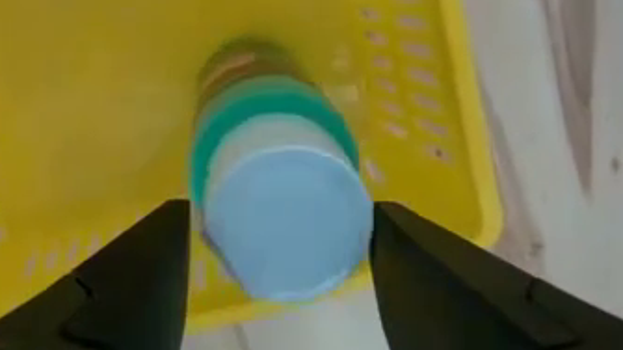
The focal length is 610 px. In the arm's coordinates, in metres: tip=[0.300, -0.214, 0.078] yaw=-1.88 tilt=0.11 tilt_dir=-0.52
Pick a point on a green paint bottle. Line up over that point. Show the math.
Green paint bottle: pixel (268, 187)
Going straight down, the gripper lands at: (283, 224)
Gap right in the image ~ -0.004 m
Gap up in the image ~ 0.012 m
Image right, in the arm's axes = (cos(yaw), sin(yaw)) = (cos(-1.88), sin(-1.88)) = (-0.304, -0.953)
Image up, in the arm's axes = (-sin(yaw), cos(yaw)) = (0.953, -0.304)
Move = gap right * image right + gap up * image up = -0.004 * (-0.304, -0.953) + 0.012 * (0.953, -0.304) = (0.013, 0.000) m
Target = tip + move = (0.300, -0.214) + (0.013, 0.000) = (0.313, -0.214) m
Distance to move = sqrt(0.013**2 + 0.000**2) = 0.013 m
Lined up before moving (within 0.02 m)? 0.013 < 0.02, so yes
